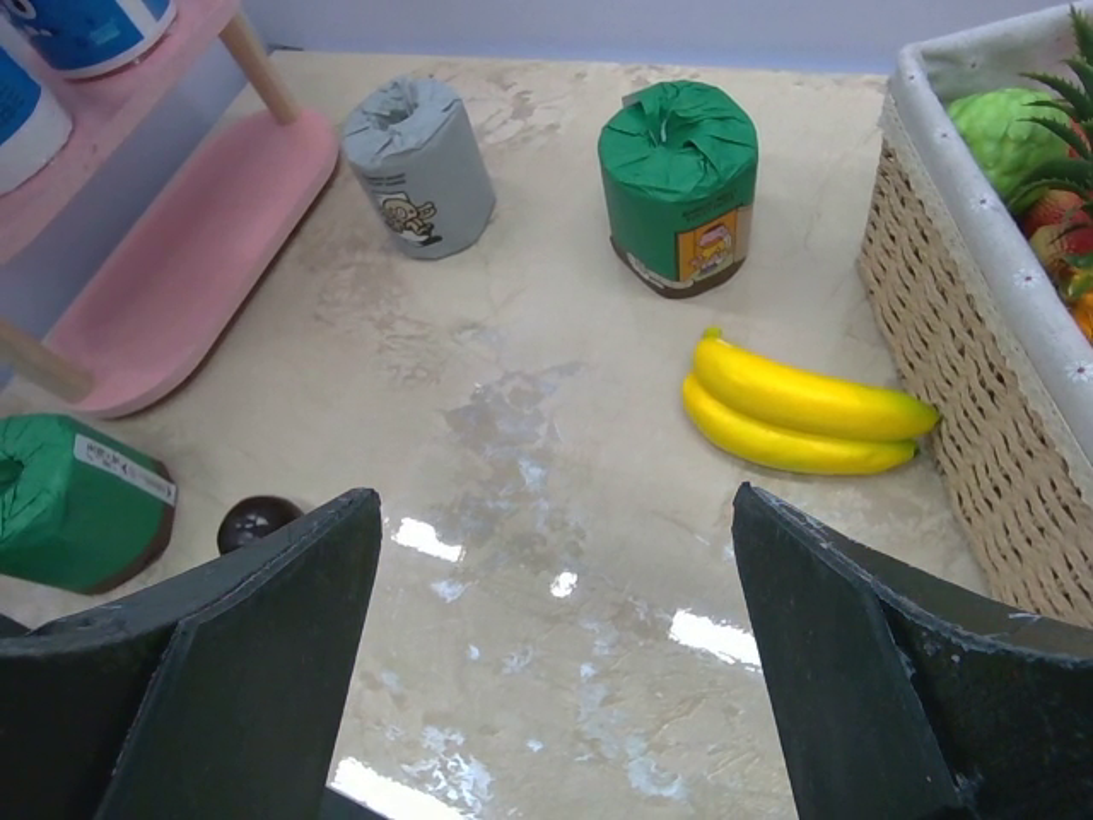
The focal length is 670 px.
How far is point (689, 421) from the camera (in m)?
0.489
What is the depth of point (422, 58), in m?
0.787
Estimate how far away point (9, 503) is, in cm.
44.5
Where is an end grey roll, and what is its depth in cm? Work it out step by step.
Pixel: (407, 137)
Endpoints: (381, 87), (468, 245)
Size in the image = √((468 - 381)² + (245 - 87)²) = 180 px
Physical size ≈ 14.8 cm
Distance from the camera = focal length × physical size / size in the image = 670 × 14.8 / 180 = 55.1 cm
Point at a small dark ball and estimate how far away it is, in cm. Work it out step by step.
Pixel: (257, 516)
Endpoints: (217, 539), (286, 500)
Size in the image = √((286 - 217)² + (539 - 500)²) = 79 px
Physical size ≈ 5.3 cm
Distance from the camera = focal length × physical size / size in the image = 670 × 5.3 / 79 = 44.9 cm
